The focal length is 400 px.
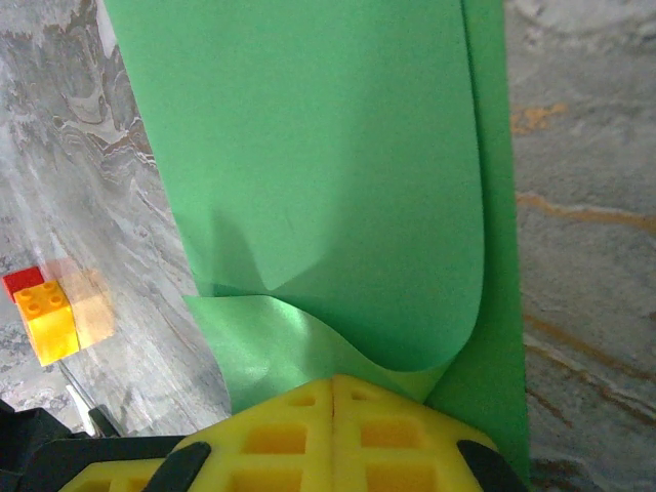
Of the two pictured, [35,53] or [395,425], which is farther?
[35,53]

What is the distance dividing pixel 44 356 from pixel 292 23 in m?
0.412

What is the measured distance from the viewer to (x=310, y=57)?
2.66 inches

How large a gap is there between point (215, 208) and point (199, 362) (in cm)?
7.8

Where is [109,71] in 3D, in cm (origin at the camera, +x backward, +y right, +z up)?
(-12.8, -7.1, 5.6)

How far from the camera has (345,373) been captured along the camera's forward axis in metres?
0.090

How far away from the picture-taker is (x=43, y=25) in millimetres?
156

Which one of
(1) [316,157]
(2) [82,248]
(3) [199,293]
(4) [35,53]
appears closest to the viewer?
(1) [316,157]

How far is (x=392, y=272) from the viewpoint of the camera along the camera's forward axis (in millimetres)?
70

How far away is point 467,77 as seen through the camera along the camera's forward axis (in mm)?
51

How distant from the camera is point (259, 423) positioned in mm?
71

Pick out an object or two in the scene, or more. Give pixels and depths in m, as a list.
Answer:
- half-folded paper (328, 154): 0.071 m

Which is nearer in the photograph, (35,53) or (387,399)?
(387,399)

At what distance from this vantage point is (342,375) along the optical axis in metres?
0.092

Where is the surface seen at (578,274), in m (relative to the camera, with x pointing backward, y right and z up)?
(-0.049, 0.031, -0.003)

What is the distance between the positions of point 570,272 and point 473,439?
0.104 feet

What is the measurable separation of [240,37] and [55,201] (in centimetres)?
22.8

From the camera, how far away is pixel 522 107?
0.048 m
